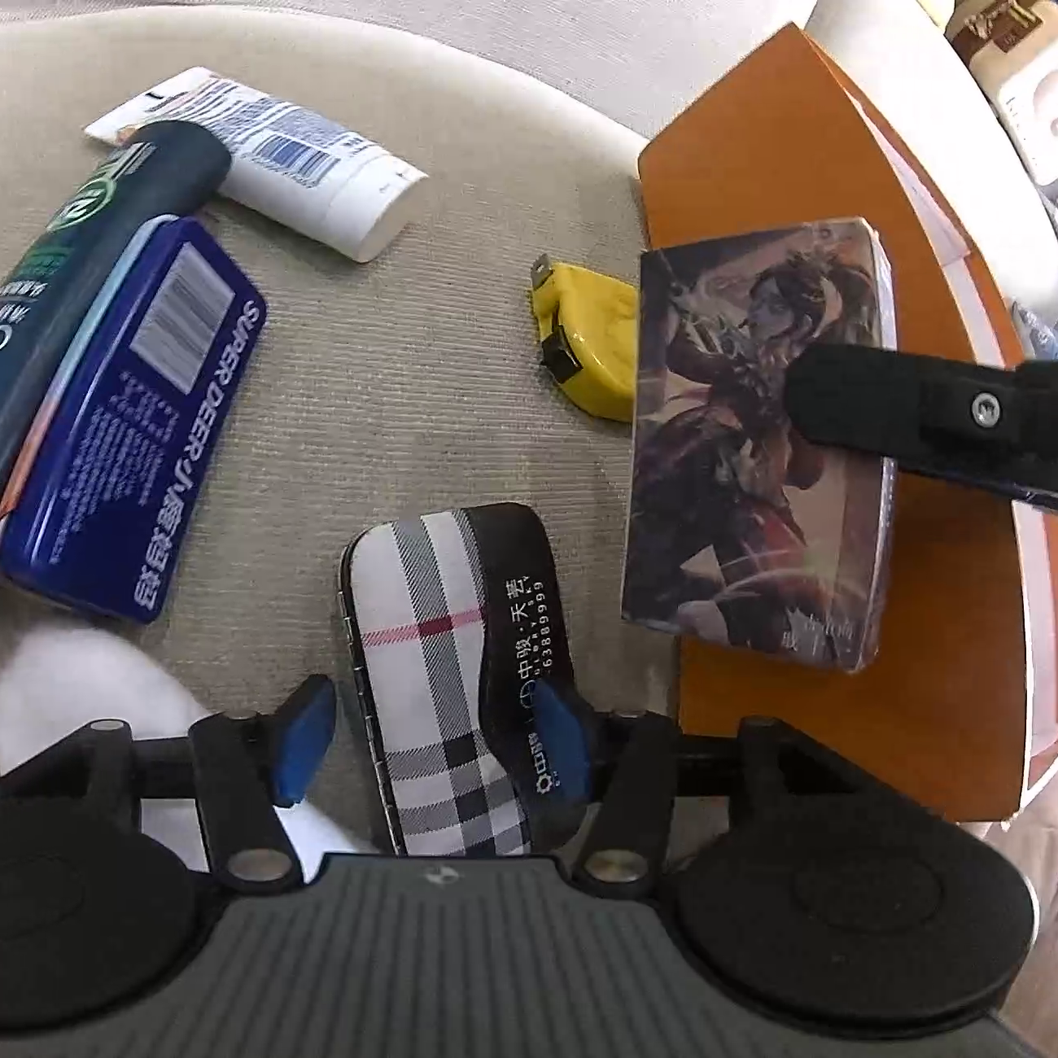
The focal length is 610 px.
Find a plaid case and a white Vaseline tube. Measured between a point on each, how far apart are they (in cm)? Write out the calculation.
Plaid case: at (413, 574), depth ~ 13.0 cm
White Vaseline tube: at (304, 170), depth ~ 13.3 cm
Difference in the image plane ~ 10.9 cm
Depth difference = 13.3 - 13.0 = 0.3 cm
Total distance = sqrt(difference in the image plane**2 + depth difference**2) = sqrt(10.9**2 + 0.3**2) = 10.9 cm
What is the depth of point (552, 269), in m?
0.177
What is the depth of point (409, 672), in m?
0.127
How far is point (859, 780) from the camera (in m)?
0.066
